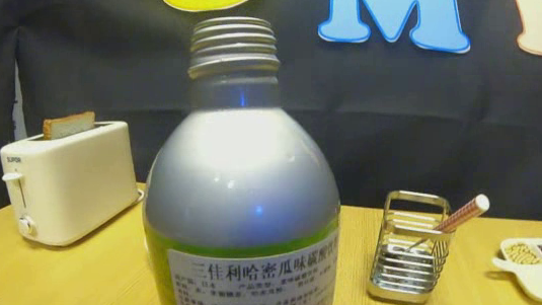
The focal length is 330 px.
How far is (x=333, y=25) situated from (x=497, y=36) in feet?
1.16

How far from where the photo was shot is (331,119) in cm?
65.6

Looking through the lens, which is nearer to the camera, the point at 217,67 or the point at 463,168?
the point at 217,67

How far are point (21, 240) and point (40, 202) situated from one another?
0.11 m

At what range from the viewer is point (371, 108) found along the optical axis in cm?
63.1

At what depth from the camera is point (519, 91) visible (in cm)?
52.9

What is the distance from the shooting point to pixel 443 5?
0.56m

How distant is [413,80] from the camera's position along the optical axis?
1.963 feet

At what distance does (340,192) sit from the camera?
67.4cm

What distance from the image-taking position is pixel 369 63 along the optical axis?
0.62 metres

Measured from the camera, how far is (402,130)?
24.33 inches

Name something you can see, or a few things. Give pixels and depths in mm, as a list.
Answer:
- white toaster [69, 182]: 399 mm
- wooden table [2, 292]: 260 mm
- metal rack [408, 246]: 300 mm

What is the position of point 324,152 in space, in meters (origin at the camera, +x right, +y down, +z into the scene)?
(0.109, -0.002, 0.670)

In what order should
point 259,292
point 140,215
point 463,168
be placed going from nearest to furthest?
point 259,292 → point 140,215 → point 463,168

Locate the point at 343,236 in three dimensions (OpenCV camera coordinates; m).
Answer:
(0.103, 0.132, 0.440)

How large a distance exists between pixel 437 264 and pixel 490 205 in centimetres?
41.9

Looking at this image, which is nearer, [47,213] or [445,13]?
[47,213]

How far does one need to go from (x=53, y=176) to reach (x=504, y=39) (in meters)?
0.85
